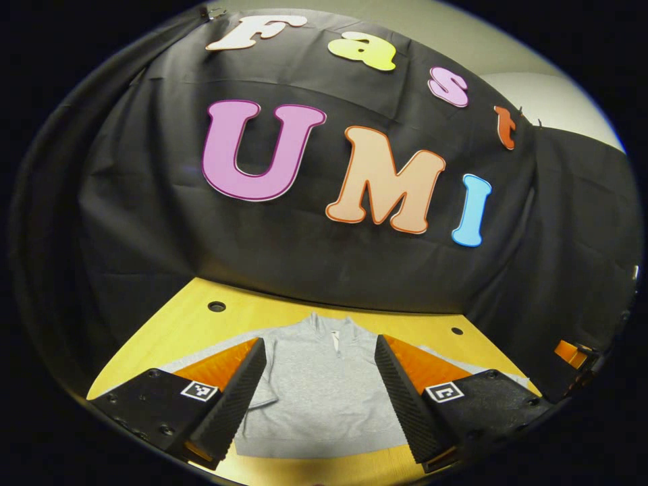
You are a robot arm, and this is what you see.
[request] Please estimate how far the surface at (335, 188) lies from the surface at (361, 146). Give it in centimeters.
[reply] ~14.7cm
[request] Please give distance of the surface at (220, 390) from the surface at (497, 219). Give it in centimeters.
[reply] ~87.3cm
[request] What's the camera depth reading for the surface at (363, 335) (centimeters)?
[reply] ~49.6cm
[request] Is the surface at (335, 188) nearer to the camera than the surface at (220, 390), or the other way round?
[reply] The surface at (220, 390)
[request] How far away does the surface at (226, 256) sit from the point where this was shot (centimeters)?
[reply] ~58.0cm
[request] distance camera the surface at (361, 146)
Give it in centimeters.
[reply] ~50.0cm
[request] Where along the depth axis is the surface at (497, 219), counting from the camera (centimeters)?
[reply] ~59.4cm
